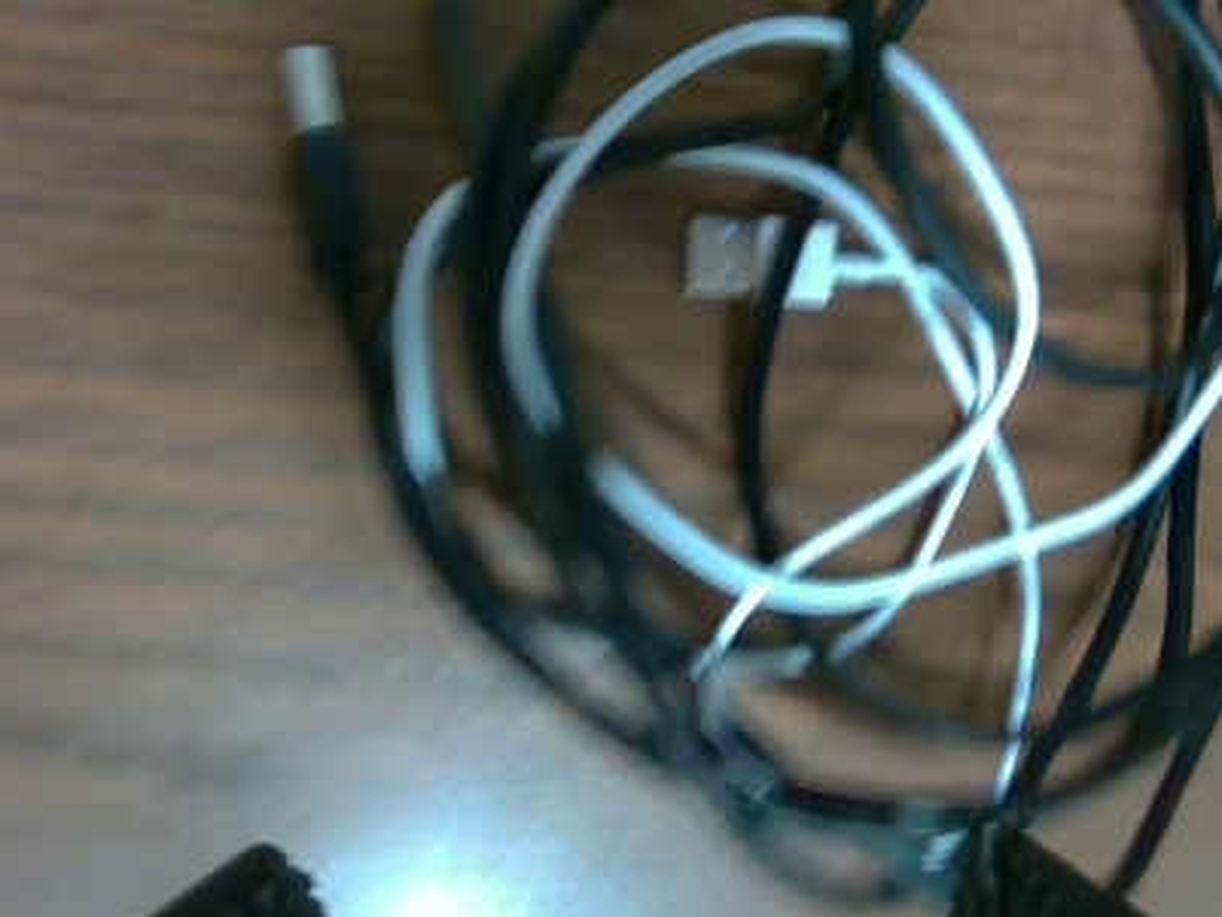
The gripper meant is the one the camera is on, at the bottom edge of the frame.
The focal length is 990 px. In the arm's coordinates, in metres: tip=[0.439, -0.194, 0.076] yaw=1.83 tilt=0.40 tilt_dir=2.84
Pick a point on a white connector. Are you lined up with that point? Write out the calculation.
White connector: at (732, 245)
Spot straight below the gripper: (527, 688)
Error right in the image ~ 0.034 m
Error up in the image ~ 0.076 m
Image right, in the arm's axes = (cos(yaw), sin(yaw)) = (cos(1.83), sin(1.83)) = (-0.256, 0.967)
Image up, in the arm's axes = (-sin(yaw), cos(yaw)) = (-0.967, -0.256)
Move = error right * image right + error up * image up = 0.034 * (-0.256, 0.967) + 0.076 * (-0.967, -0.256) = (-0.082, 0.013) m
Target = tip + move = (0.439, -0.194) + (-0.082, 0.013) = (0.357, -0.181) m
Distance to move = sqrt((-0.082)**2 + 0.013**2) = 0.083 m
Lined up (within 0.02 m)? 0.083 >= 0.02, so no
